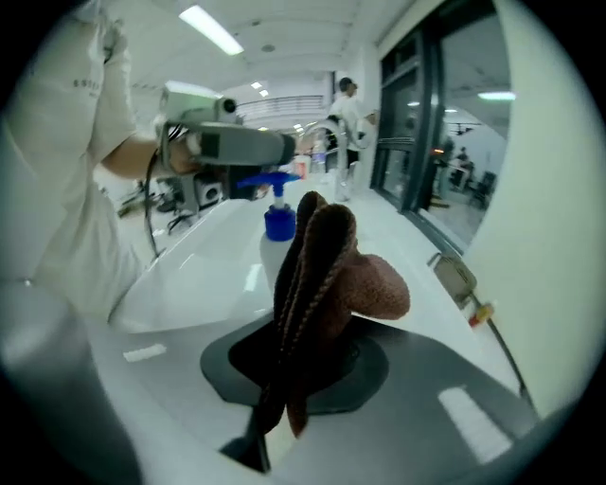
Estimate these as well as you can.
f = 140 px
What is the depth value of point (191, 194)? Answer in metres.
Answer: The depth of point (191, 194) is 0.136 m.
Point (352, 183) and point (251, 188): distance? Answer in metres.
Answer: The 3D distance between point (352, 183) and point (251, 188) comes to 0.348 m.
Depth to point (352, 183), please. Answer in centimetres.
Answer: Point (352, 183) lies at roughly 40.5 cm from the camera.
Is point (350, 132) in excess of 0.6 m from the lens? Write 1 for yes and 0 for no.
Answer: 1
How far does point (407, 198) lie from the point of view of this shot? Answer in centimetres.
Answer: Measured from the camera, point (407, 198) is 115.1 cm away.
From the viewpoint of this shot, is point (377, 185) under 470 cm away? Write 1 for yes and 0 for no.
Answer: 1
